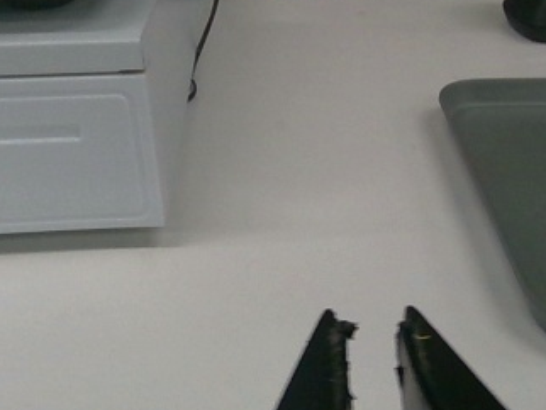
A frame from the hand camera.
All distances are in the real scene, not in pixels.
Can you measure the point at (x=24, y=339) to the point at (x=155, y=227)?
Around 7.9 centimetres
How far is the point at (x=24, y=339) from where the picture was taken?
Around 29.8 centimetres
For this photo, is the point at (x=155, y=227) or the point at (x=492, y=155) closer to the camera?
The point at (x=155, y=227)
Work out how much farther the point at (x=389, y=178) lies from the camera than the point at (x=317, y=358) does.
Around 31.8 centimetres
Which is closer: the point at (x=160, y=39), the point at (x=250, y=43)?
The point at (x=160, y=39)
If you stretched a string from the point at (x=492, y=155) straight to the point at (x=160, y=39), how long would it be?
Around 21.3 centimetres
